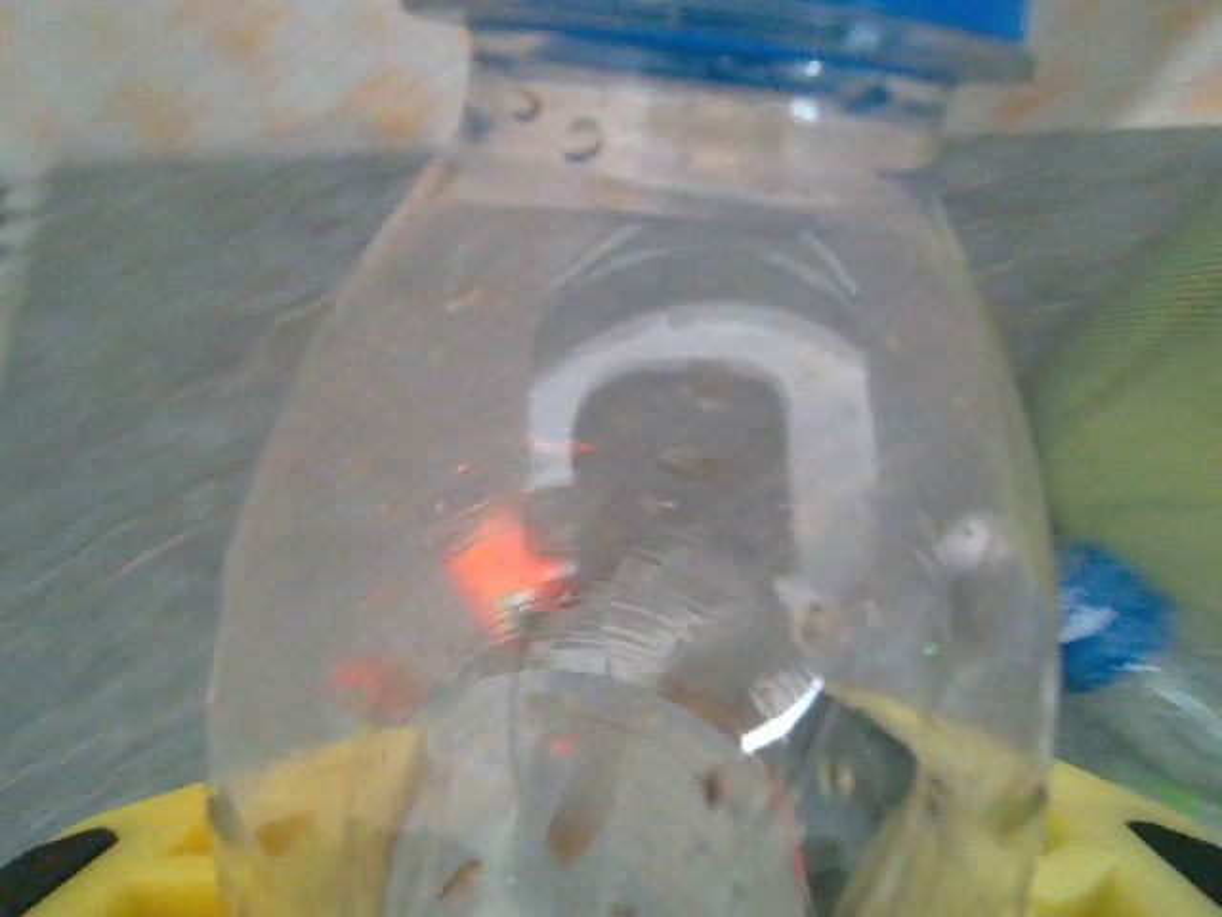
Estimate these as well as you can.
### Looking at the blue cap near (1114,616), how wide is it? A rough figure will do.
Roughly 50 millimeters

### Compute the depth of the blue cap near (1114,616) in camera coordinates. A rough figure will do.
Roughly 332 millimeters

